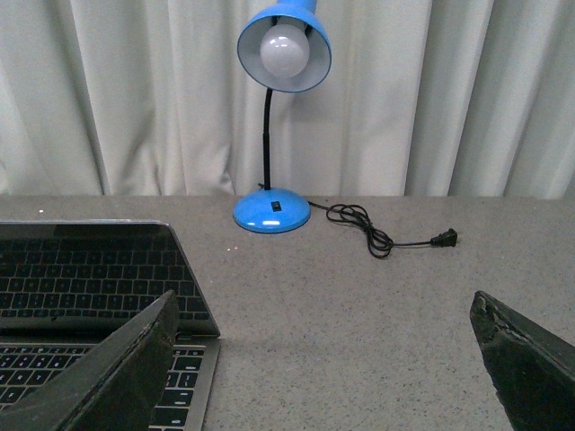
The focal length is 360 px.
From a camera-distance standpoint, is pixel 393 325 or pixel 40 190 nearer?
pixel 393 325

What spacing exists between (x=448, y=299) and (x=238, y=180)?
17.35 inches

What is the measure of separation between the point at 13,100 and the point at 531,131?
0.939 metres

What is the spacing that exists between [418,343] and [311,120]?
0.417 m

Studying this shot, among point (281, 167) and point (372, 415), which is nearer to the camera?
point (372, 415)

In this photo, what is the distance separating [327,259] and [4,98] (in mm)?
613

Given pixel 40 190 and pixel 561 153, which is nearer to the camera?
pixel 561 153

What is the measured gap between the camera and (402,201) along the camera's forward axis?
0.701 meters

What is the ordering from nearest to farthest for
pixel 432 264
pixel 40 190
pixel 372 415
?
pixel 372 415
pixel 432 264
pixel 40 190

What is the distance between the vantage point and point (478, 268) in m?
0.521

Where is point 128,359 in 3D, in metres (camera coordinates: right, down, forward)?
(-0.033, 0.029, 0.073)

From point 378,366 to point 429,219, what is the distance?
13.71 inches

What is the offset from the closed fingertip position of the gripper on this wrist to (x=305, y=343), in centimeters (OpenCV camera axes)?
(1.3, 11.7, 30.2)

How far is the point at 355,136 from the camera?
678mm

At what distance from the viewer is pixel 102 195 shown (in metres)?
0.735

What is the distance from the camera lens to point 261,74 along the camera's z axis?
1.542ft

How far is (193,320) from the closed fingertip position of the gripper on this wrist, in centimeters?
28.8

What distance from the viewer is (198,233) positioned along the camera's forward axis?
2.004 ft

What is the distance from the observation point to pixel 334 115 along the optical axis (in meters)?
0.648

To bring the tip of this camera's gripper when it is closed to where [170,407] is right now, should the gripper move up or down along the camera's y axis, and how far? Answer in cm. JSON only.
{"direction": "down", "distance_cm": 15.1}

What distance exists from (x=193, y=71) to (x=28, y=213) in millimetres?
418

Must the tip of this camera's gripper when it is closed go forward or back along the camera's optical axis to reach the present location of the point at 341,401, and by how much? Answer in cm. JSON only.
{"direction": "forward", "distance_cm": 24.1}

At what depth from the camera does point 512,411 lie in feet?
0.275

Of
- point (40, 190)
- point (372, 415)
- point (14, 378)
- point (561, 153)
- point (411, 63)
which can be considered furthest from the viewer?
point (40, 190)

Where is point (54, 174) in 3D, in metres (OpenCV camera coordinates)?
(-0.461, -0.090, 0.700)

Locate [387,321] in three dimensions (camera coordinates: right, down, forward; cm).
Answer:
(12.1, 12.3, 43.2)

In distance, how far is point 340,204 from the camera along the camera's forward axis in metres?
0.695
